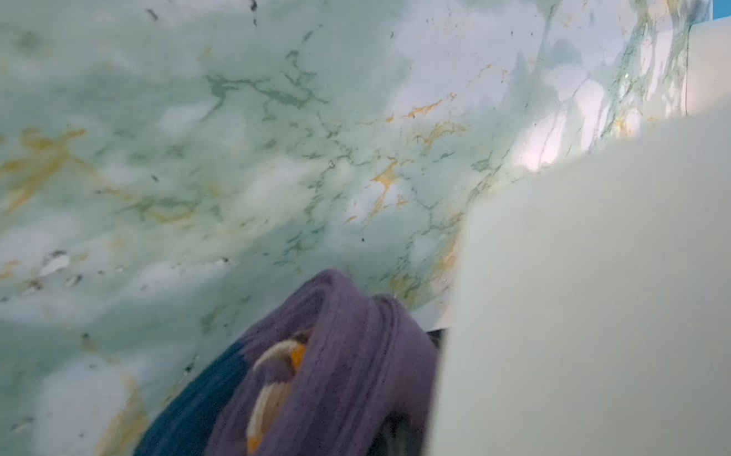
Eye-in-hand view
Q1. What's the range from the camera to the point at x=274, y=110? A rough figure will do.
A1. 10 cm

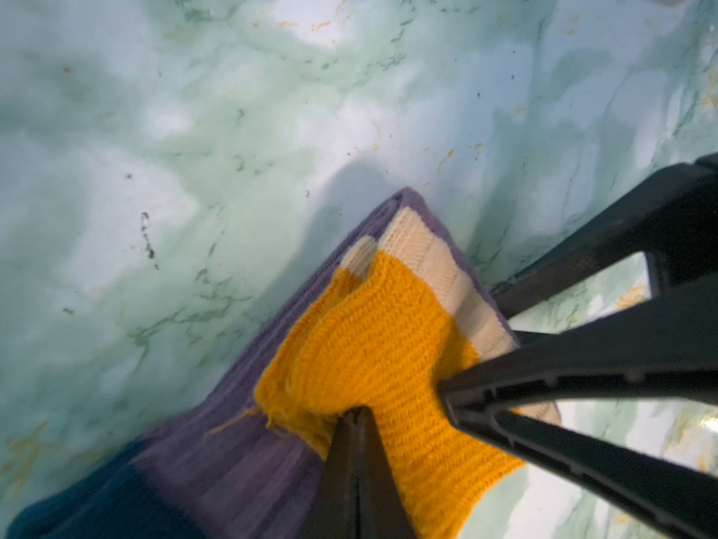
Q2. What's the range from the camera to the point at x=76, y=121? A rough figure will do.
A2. 7 cm

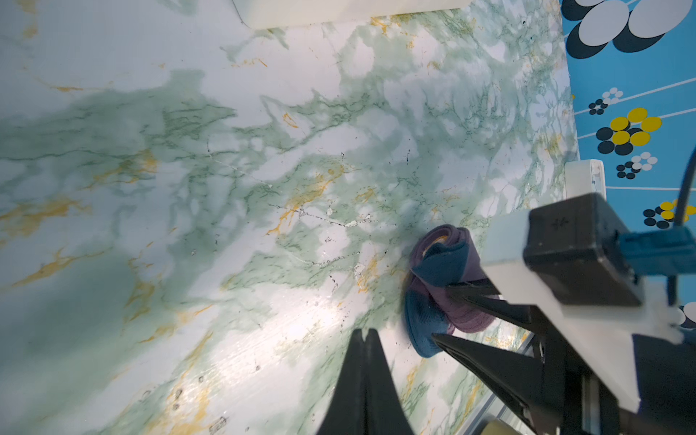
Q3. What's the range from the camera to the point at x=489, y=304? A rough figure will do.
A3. 19 cm

